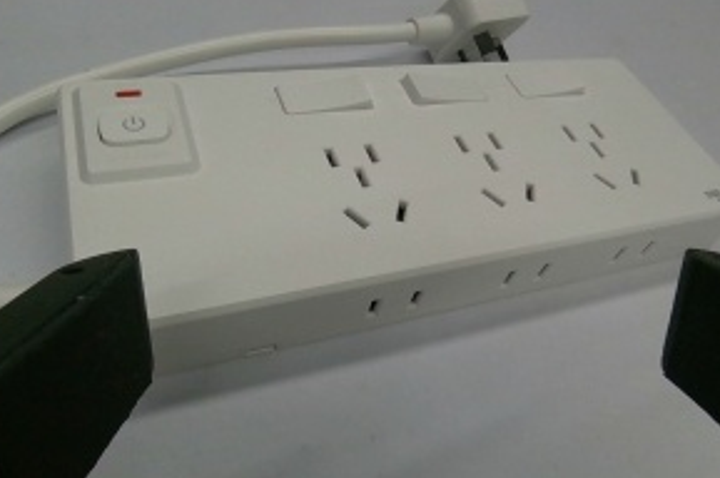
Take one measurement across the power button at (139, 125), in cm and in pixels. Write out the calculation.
True size ≈ 1.8 cm
Edges: (98, 128), (167, 123)
Size in pixels = sqrt((167 - 98)^2 + (128 - 123)^2) = 69 px
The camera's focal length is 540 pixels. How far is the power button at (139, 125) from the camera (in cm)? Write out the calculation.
Depth = focal length * true size / size in pixels = 540 * 1.8 / 69 = 14.1 cm
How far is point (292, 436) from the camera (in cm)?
13.5
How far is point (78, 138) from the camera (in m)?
0.144
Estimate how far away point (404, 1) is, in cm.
26.7
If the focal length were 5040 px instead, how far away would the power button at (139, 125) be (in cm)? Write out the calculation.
Depth = focal length * true size / size in pixels = 5040 * 1.8 / 69 = 131.5 cm
